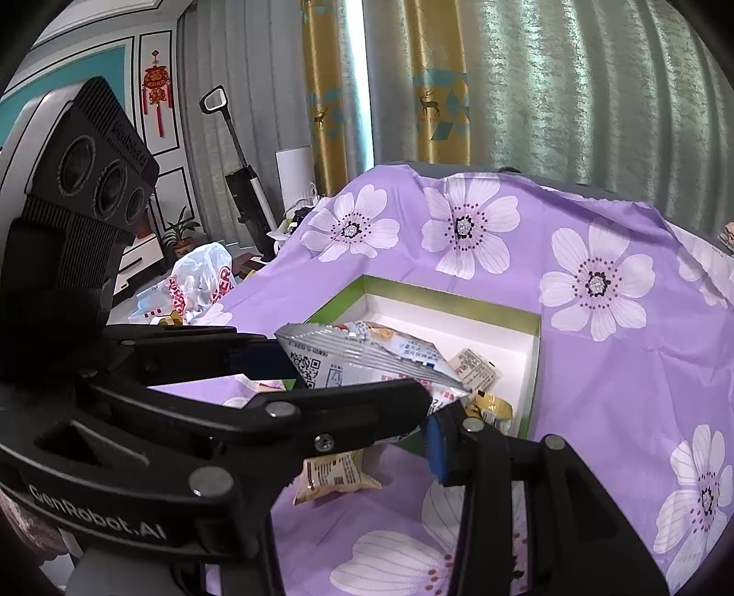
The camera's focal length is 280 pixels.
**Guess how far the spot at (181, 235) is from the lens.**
Depth: 1952mm.

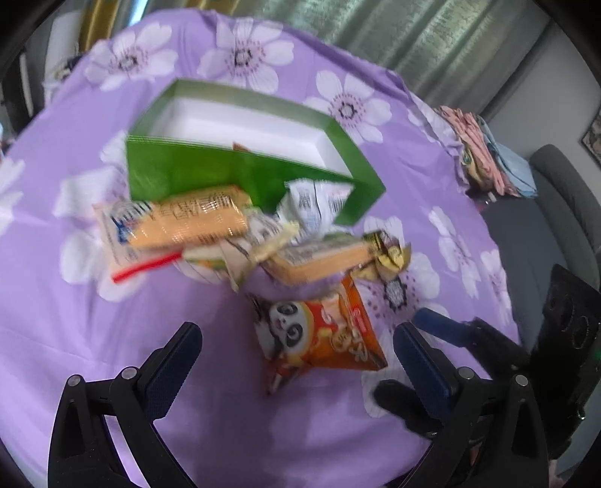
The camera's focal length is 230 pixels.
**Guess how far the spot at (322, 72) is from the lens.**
Depth: 437mm.

